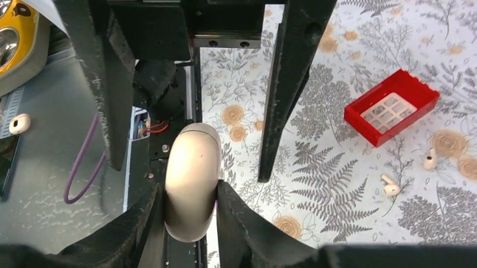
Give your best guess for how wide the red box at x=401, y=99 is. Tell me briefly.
Width-wise, the red box at x=401, y=99 comes in at 7.2 cm.
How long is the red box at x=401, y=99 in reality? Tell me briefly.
Measured end to end, the red box at x=401, y=99 is approximately 10.5 cm.
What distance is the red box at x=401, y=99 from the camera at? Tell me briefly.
Along the camera's viewing axis, the red box at x=401, y=99 is 45.7 cm out.
